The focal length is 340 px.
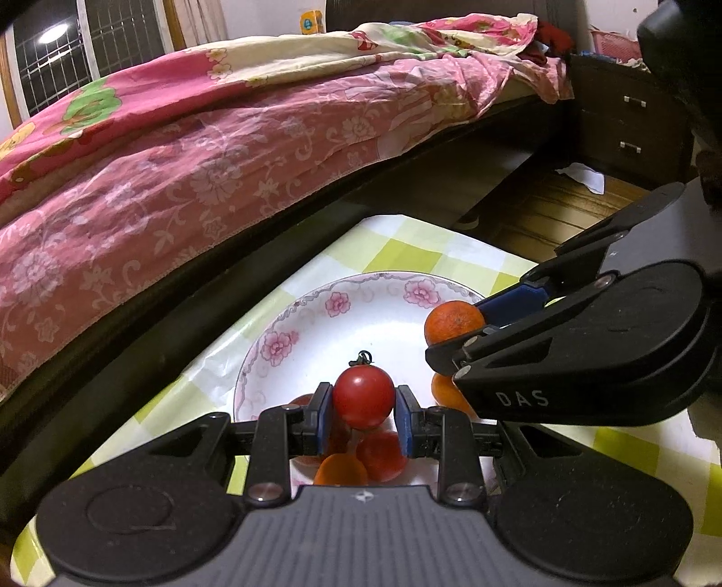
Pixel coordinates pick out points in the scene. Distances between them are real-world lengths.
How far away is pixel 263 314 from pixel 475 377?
0.211 m

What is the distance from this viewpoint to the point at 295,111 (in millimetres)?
264

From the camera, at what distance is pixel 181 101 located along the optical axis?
20.9 centimetres

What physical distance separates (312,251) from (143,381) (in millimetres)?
194

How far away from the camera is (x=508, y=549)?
0.043 meters

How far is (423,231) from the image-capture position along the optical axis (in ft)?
1.094

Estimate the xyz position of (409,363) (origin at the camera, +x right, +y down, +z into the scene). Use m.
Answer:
(0.031, 0.034, 0.225)

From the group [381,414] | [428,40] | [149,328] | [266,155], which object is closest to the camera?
[381,414]

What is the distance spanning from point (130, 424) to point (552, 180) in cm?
128.1

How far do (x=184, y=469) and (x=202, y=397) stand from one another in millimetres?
182

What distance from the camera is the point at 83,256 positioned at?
6.76 inches

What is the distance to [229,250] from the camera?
0.876 ft

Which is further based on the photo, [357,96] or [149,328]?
[357,96]

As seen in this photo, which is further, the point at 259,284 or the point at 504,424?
the point at 259,284

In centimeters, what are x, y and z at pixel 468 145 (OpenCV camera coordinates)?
(17.1, -27.2, 48.1)

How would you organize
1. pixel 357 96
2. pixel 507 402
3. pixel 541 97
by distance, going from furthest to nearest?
pixel 541 97, pixel 357 96, pixel 507 402

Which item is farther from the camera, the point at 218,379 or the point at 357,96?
the point at 357,96

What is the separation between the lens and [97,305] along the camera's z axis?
0.616ft

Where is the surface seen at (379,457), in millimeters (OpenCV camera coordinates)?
(8, 72, 157)

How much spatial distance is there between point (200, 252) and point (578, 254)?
25.5 centimetres

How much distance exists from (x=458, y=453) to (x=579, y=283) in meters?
0.107

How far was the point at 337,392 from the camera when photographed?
0.144 meters

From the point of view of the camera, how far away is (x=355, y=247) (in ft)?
1.052
